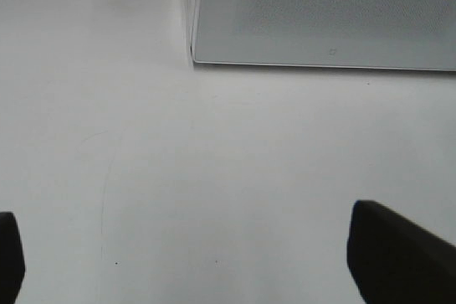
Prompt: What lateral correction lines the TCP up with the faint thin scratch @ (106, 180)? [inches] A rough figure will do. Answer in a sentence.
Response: Measured left/right from the fingertips, the faint thin scratch @ (106, 180) sits 3 in to the left.

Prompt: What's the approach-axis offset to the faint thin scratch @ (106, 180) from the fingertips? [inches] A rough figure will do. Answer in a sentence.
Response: The forward distance from the fingertips along the gripper's pointing direction to the faint thin scratch @ (106, 180) is 11 in.

